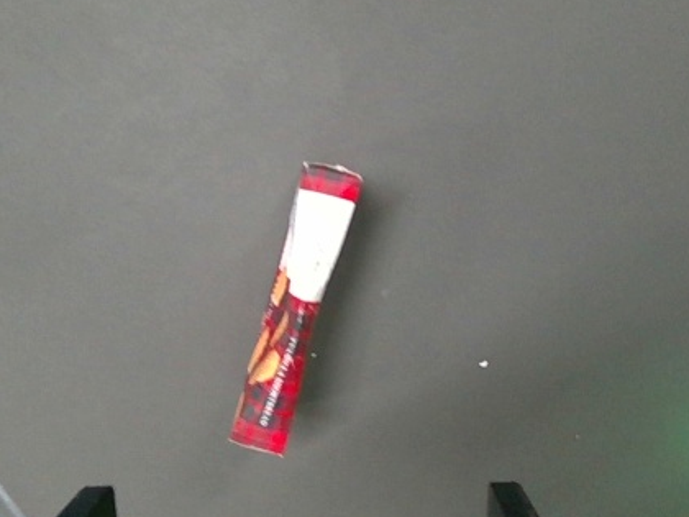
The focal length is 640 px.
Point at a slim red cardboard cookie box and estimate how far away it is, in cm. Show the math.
Location: (294, 307)
Endpoints: (254, 450), (335, 166)
Apparent size = √((335 - 254)² + (450 - 166)²) = 295 px
True size ≈ 21.3 cm
Depth = focal length × true size / apparent size = 640 × 21.3 / 295 = 46.2 cm
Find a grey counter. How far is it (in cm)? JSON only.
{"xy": [602, 99], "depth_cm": 52.7}
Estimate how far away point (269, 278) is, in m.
0.549
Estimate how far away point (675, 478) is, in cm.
58.4
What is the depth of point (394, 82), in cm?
52.3
